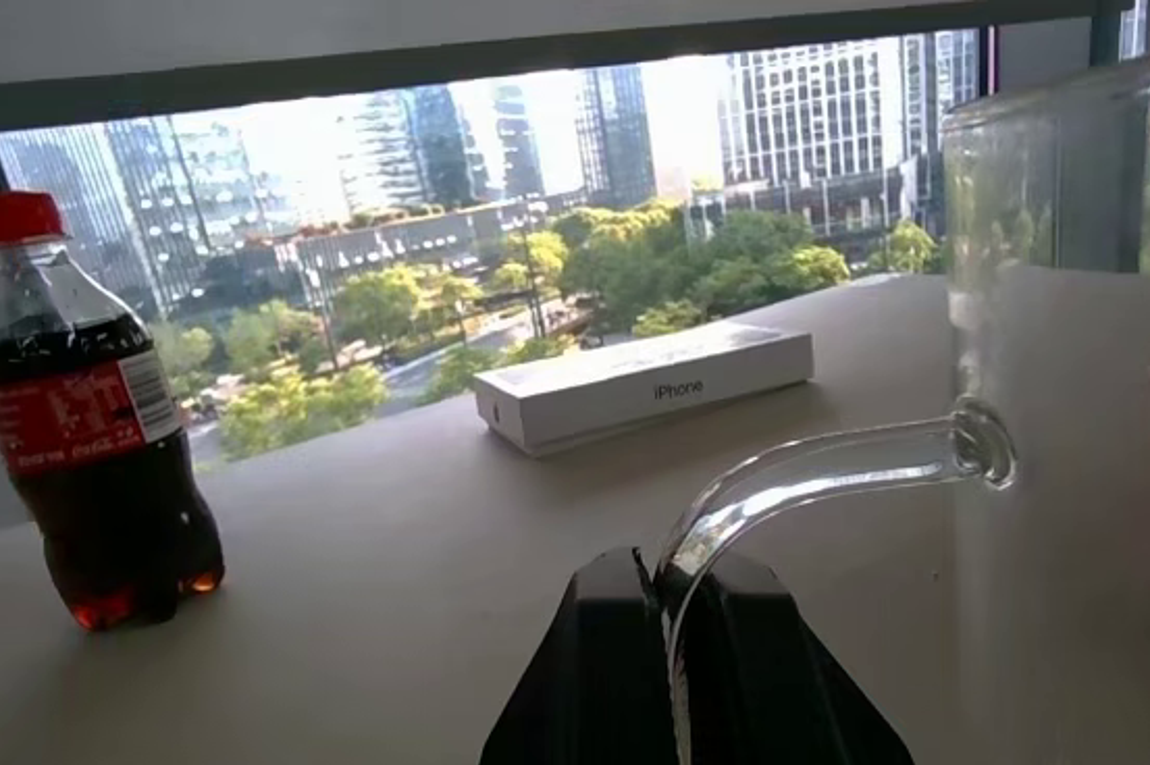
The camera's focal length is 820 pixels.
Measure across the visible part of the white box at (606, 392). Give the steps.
Real size ~ 18.9 cm
Edges: (484, 419), (811, 348)
Size in pixels = sqrt((811 - 484)**2 + (419 - 348)**2) = 335 px
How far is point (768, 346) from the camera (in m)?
0.453
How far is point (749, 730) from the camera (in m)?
0.065
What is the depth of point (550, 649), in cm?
7.5
